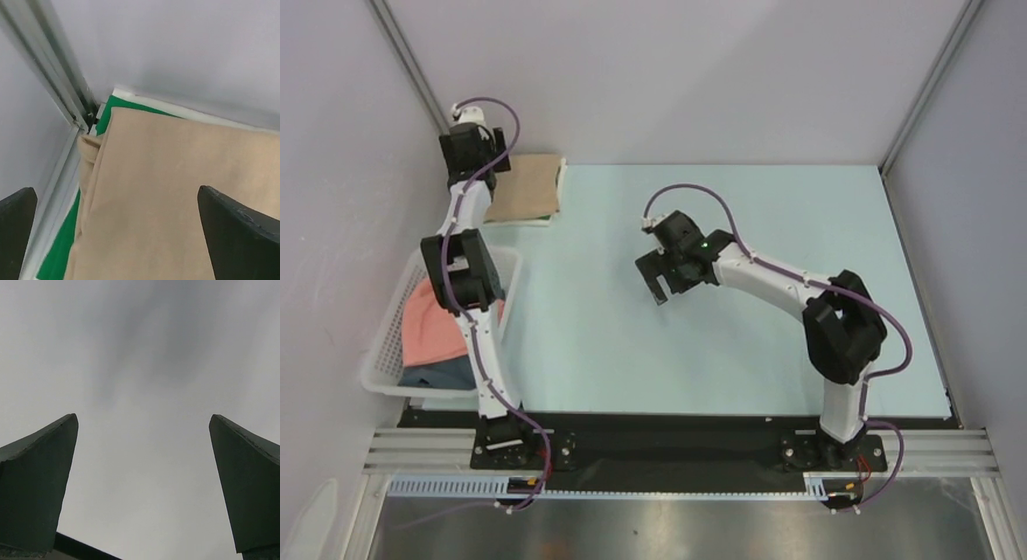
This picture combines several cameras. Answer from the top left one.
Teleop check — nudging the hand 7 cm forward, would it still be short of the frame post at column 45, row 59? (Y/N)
Y

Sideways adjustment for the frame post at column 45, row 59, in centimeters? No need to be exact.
6 cm left

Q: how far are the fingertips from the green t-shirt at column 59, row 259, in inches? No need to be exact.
5 in

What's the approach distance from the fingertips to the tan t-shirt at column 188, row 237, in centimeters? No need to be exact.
1 cm

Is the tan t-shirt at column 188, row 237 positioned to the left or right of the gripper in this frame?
Right

